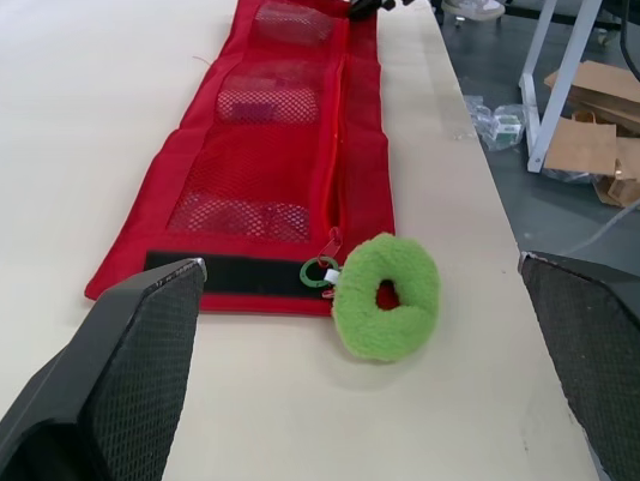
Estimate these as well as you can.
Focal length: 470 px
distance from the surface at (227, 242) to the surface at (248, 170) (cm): 7.4
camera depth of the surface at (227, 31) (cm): 55.1
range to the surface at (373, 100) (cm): 42.7
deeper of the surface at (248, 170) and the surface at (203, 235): surface at (248, 170)
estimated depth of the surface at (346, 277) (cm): 25.8
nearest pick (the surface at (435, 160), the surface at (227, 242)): surface at (227, 242)
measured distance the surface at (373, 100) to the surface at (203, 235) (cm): 22.1
